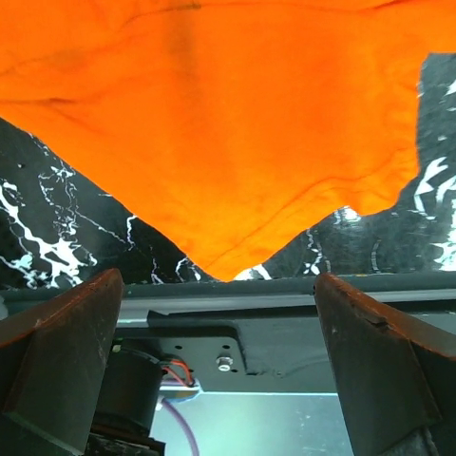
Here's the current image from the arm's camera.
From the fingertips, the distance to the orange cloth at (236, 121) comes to 7.6 centimetres.
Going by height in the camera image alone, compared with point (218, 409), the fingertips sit higher.
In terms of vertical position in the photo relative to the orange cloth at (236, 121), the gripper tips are further down.
